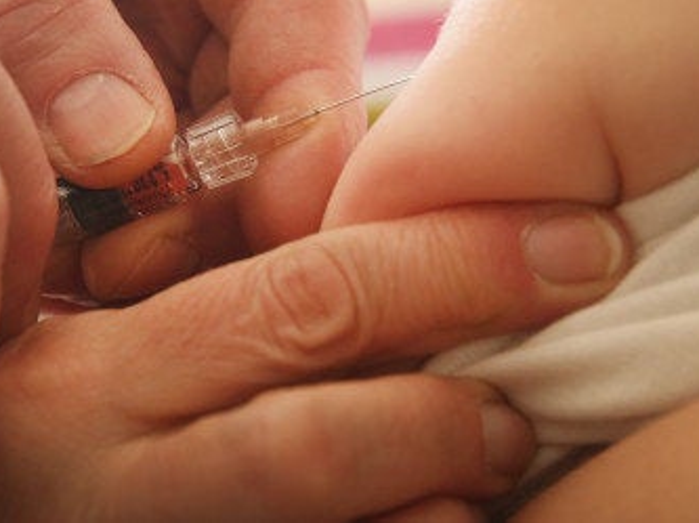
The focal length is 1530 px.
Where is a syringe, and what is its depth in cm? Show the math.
Position in the image: (189, 169)
Opposite edges: (59, 227), (408, 76)
Size in the image = sqrt((408 - 59)^2 + (227 - 76)^2) = 380 px
Physical size ≈ 6.3 cm
Depth = focal length * physical size / size in the image = 1530 * 6.3 / 380 = 25.4 cm
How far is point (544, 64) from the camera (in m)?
0.194
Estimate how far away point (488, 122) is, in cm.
19.6
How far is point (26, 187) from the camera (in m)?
0.206
